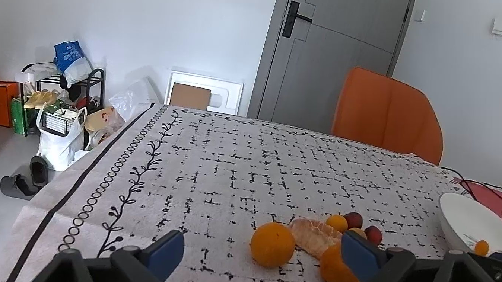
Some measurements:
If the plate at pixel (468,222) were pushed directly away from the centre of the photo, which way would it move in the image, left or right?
right

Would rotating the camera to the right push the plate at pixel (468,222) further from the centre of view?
no

